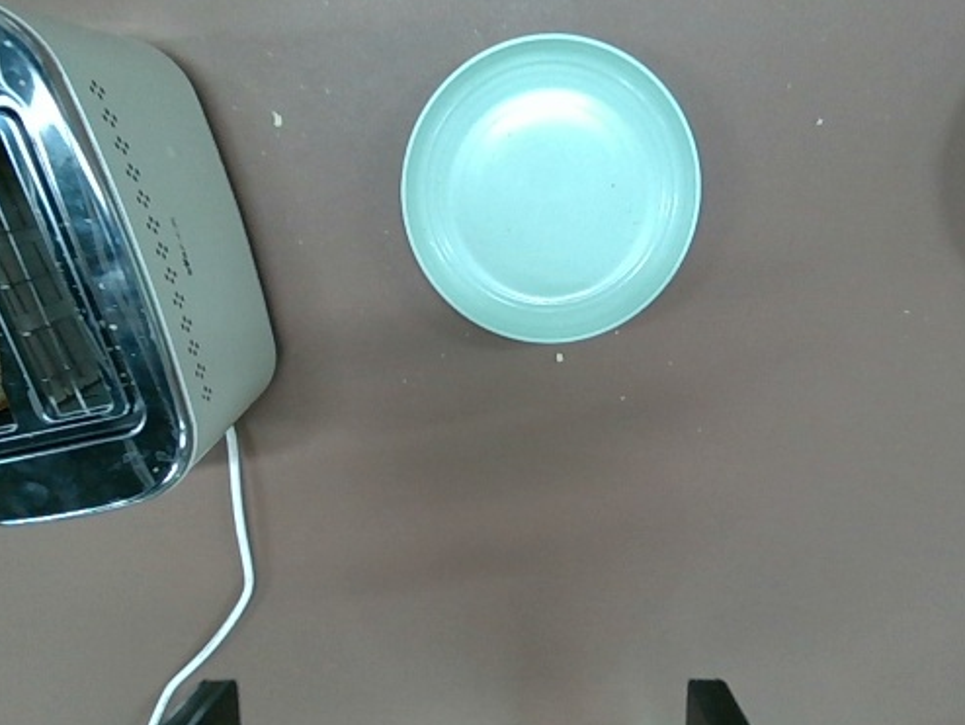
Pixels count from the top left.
- How far must I translate sideways so my jaws align with the toaster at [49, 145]? No need to be exact.
- left: 199 mm
- Up or down, going by the wrist camera, to point the end effector at the toaster?
- up
- Tell me how much farther the gripper must advance to line up with the toaster. No need to be exact.
- 188 mm
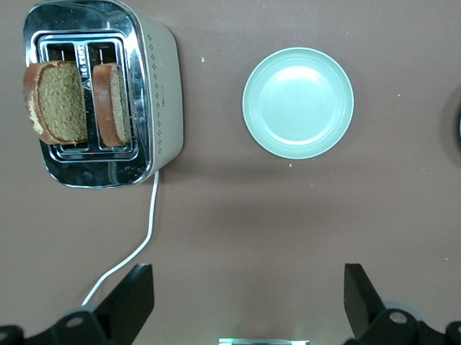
- How far must I translate sideways so my jaws align with the bread slice at [53, 83]? No need to be exact.
- left: 258 mm
- Up or down, going by the wrist camera, to point the end effector at the bread slice at [53, 83]?
- up
- Tell me how much farther the gripper must advance to line up with the bread slice at [53, 83]. No need to be exact.
- 242 mm
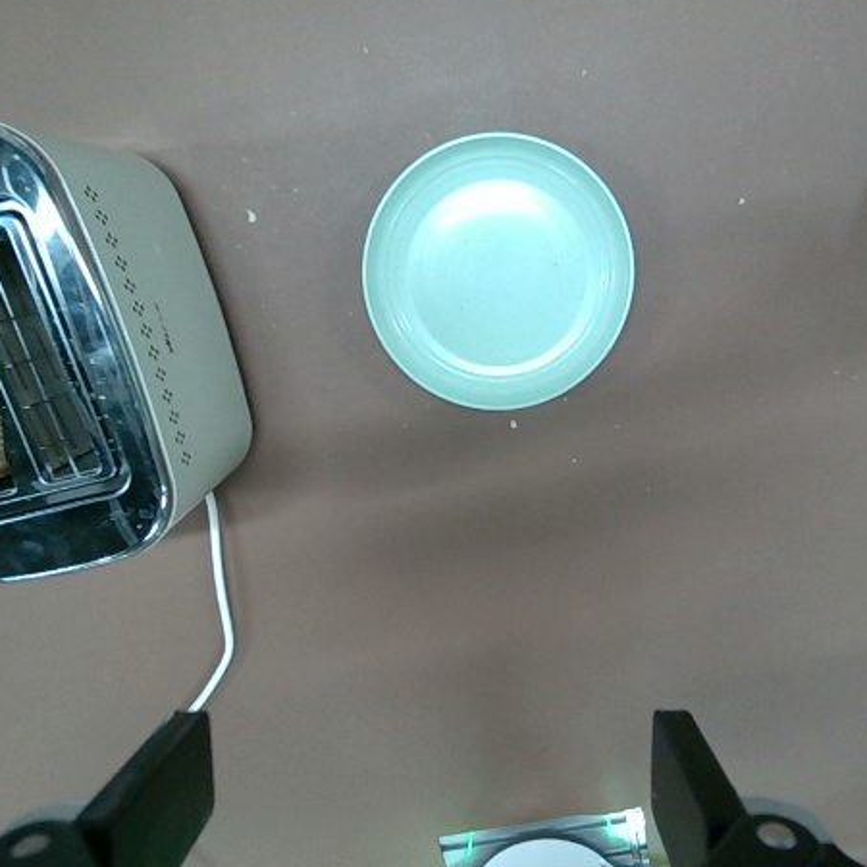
- How far must I translate sideways so my jaws align with the mint-green plate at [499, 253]? No need to be exact.
- right: 22 mm
- Up or down, going by the wrist camera, to point the end effector at the toaster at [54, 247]?
- up
- Tell me how much farther the gripper must advance to line up with the mint-green plate. No need to be exact.
- 411 mm
